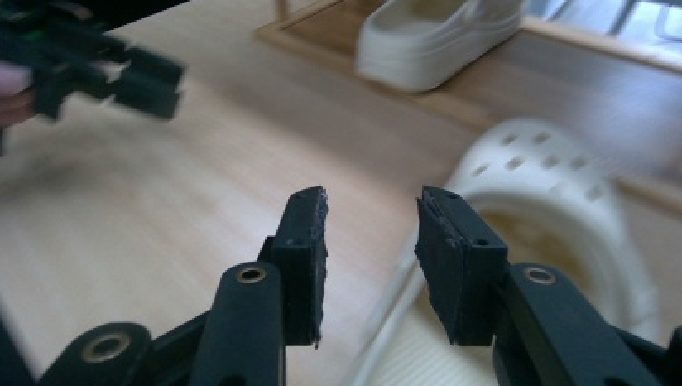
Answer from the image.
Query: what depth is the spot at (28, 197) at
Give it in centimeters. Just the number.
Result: 27.8
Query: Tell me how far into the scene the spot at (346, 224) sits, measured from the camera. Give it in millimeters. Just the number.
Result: 252
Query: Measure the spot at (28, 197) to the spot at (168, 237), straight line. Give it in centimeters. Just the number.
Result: 12.9
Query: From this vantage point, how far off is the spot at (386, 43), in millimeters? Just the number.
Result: 303
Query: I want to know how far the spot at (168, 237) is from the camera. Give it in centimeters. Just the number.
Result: 24.9
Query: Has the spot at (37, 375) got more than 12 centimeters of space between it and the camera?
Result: yes
